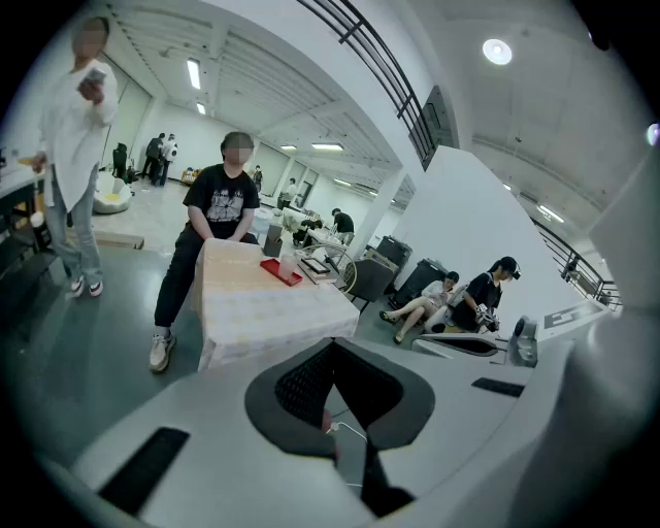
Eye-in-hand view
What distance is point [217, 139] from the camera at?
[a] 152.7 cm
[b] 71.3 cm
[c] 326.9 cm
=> [c]
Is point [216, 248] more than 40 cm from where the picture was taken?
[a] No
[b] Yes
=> [b]
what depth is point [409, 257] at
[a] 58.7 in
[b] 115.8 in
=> [b]
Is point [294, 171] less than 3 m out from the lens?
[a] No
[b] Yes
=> [a]
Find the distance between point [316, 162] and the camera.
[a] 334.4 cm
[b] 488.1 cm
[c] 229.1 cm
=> [b]
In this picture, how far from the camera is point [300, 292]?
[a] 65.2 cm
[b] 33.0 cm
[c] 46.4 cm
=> [a]
